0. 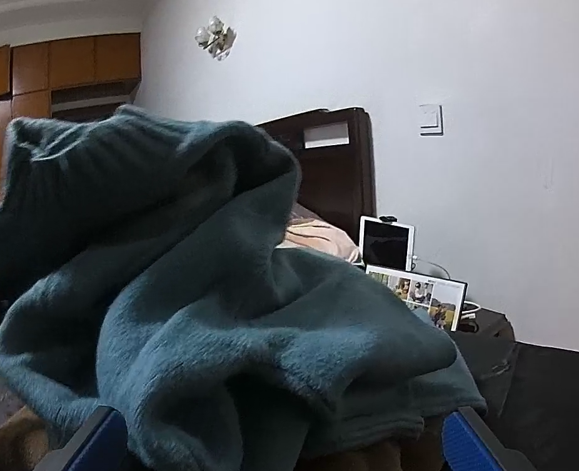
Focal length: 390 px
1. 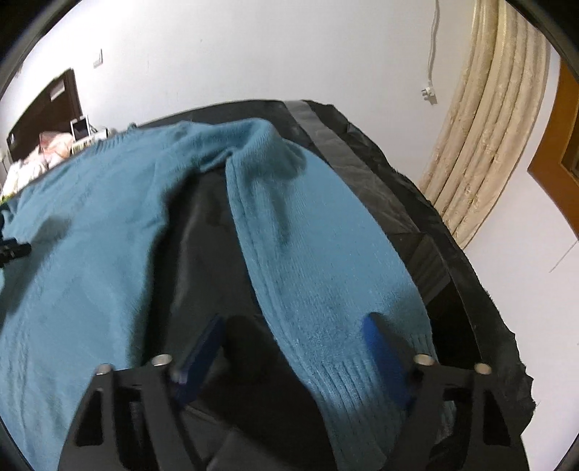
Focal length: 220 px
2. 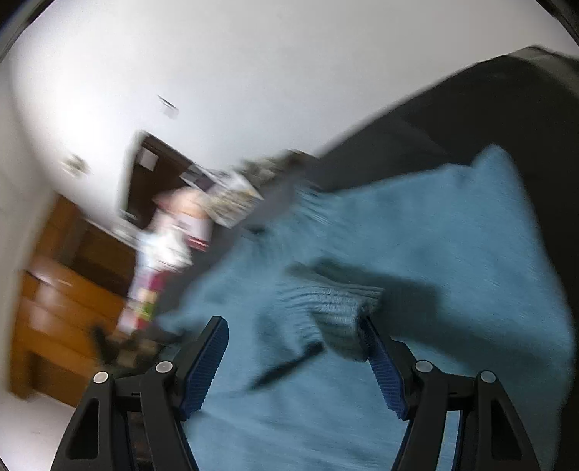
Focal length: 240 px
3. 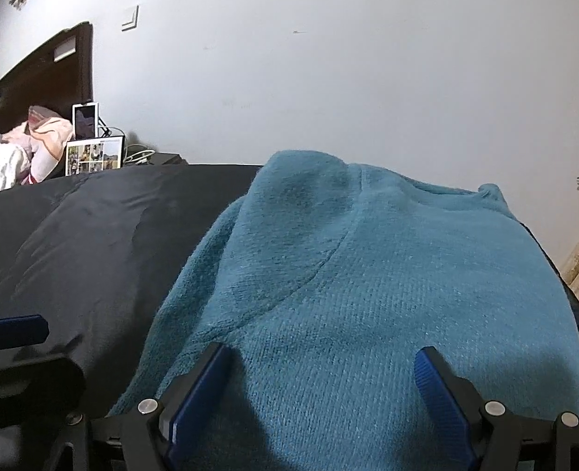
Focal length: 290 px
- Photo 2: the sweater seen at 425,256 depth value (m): 0.12
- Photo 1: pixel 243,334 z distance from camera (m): 0.12
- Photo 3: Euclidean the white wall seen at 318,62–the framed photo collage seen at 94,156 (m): 0.68
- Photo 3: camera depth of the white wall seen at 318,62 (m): 0.65
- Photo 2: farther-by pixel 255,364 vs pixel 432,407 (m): 0.13
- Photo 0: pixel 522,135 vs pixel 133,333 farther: pixel 522,135
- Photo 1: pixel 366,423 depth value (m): 0.09
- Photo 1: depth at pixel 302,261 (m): 0.14
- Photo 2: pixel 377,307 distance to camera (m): 0.13
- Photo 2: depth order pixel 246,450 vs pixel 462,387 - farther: pixel 246,450
